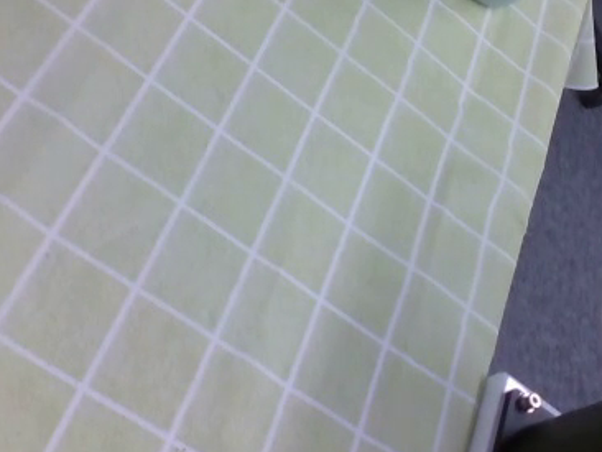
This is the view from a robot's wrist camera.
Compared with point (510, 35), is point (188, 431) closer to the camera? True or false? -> True
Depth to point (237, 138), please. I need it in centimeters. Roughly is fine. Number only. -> 57
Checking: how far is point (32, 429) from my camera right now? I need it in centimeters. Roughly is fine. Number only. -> 43
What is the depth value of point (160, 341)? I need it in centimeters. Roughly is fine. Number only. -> 49
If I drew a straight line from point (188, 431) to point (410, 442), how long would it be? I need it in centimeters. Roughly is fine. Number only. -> 14
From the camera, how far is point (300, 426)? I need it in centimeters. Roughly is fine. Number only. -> 51
